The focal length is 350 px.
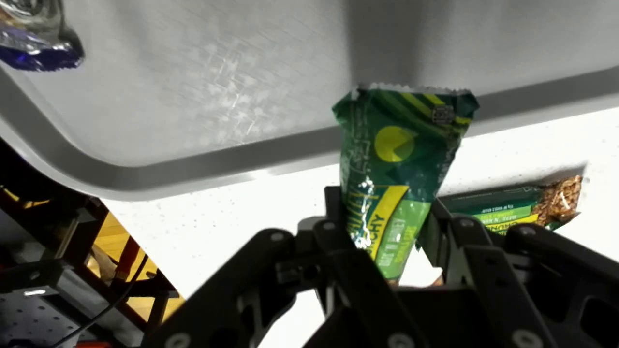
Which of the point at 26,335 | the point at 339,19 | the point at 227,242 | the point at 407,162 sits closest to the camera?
the point at 407,162

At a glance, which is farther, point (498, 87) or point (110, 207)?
point (110, 207)

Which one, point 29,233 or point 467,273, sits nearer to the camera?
point 467,273

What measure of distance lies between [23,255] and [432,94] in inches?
15.81

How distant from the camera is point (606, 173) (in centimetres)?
28.5

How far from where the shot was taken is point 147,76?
0.663 ft

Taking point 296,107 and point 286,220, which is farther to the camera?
point 286,220

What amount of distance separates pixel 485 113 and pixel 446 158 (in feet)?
0.38

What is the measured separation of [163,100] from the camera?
213 mm

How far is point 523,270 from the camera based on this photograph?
118mm

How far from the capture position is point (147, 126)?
0.23 meters

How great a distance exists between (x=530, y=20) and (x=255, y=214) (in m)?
0.23

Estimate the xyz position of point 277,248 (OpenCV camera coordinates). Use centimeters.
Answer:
(-1.1, 2.5, 11.3)

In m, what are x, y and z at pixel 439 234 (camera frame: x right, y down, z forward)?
(0.049, 0.025, 0.135)

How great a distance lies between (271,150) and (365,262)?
0.15m

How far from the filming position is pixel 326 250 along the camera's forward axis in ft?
0.35

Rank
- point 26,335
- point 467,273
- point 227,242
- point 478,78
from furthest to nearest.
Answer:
point 26,335 > point 227,242 > point 478,78 > point 467,273

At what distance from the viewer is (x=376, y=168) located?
12.9 cm

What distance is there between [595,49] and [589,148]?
90mm

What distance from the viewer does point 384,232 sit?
144 mm

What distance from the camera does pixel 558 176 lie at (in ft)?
0.93

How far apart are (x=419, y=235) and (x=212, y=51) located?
14.4 cm

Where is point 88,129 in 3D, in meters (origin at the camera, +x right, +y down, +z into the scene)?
(-0.142, -0.026, 0.224)
